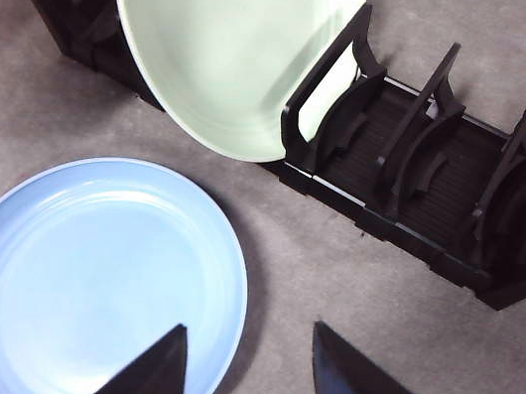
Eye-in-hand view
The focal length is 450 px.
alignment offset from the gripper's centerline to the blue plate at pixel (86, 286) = Left: 0.11 metres, then down: 0.08 metres
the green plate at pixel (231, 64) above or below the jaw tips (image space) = Above
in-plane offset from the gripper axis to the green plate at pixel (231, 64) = Left: 0.01 metres, then up: 0.07 metres
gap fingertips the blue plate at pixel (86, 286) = 0.22 metres
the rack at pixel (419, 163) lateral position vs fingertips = Right: 0.12 metres
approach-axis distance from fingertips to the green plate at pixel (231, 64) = 0.22 metres
